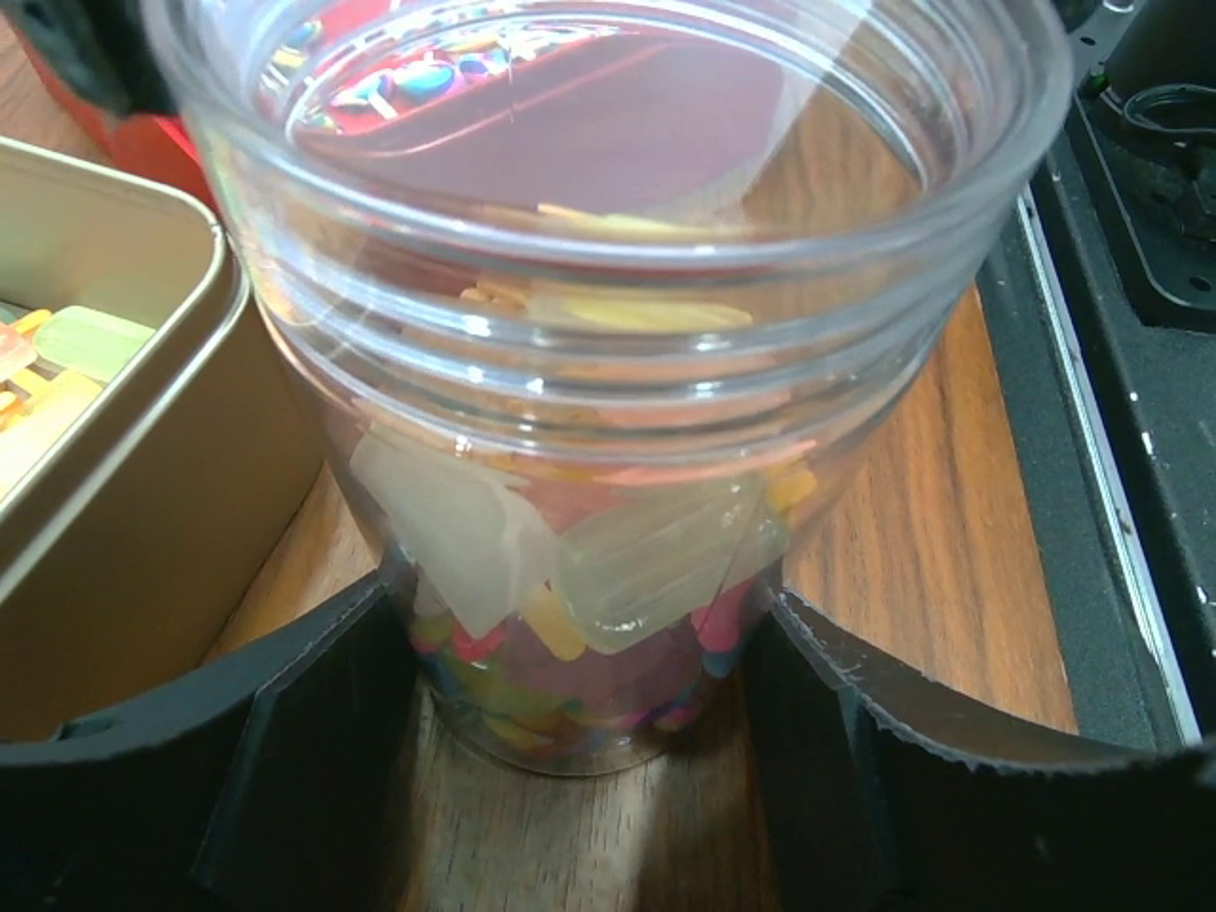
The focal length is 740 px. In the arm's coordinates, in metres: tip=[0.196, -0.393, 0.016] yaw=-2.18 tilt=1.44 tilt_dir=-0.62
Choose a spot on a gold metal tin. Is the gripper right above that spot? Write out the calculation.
Gold metal tin: pixel (133, 504)
Spot straight below the gripper: (578, 602)
Gap right in the picture ≈ -0.068 m
Gap up in the picture ≈ -0.005 m (as if seen from straight overhead; perspective puts the point's pixel above the landing spot)
Picture right, in the arm's axes = (cos(yaw), sin(yaw)) = (cos(-2.18), sin(-2.18)) = (-0.572, -0.820)
Picture up, in the arm's axes = (-sin(yaw), cos(yaw)) = (0.820, -0.572)
Move = gap right × picture right + gap up × picture up = -0.068 × (-0.572, -0.820) + (-0.005) × (0.820, -0.572) = (0.035, 0.059) m
Target = tip + move = (0.196, -0.393) + (0.035, 0.059) = (0.231, -0.334) m
Distance to move = √(0.035² + 0.059²) = 0.069 m
Lined up (within 0.02 m)? 0.069 ≥ 0.02, so no
